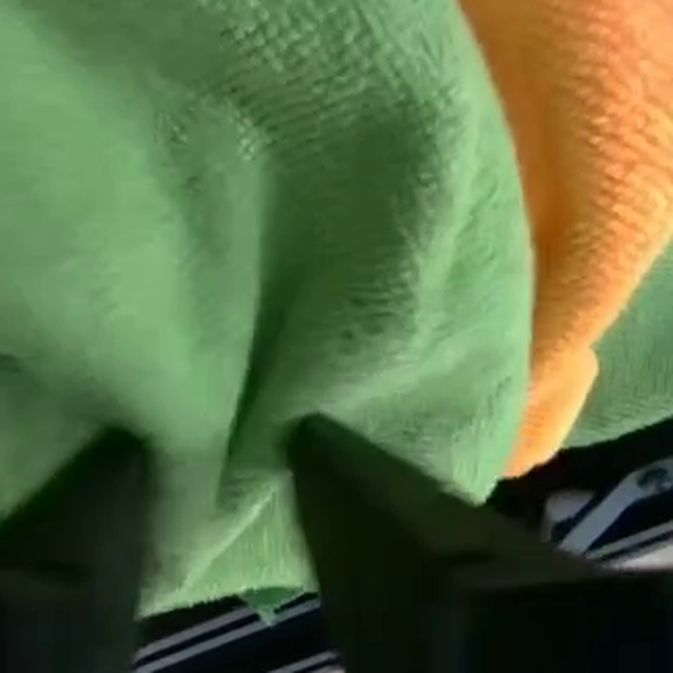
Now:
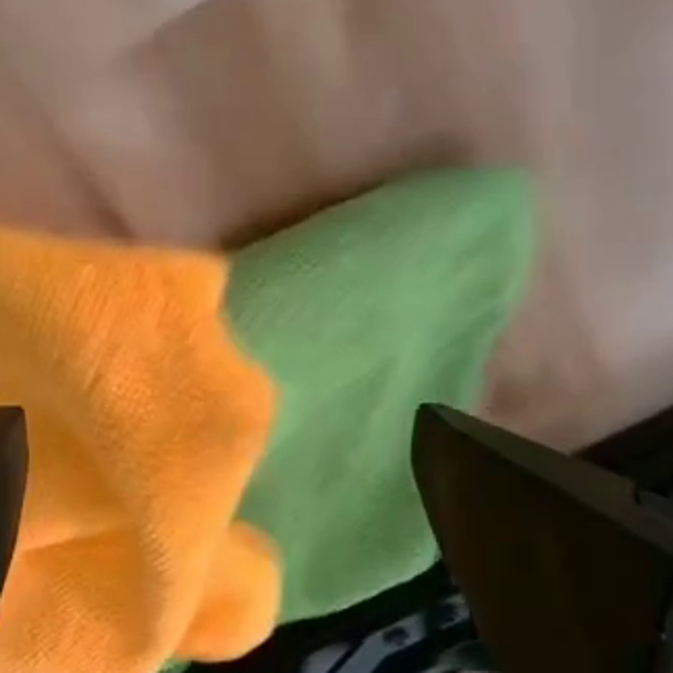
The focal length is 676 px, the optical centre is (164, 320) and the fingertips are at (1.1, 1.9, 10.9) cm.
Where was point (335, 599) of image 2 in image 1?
[604, 428]
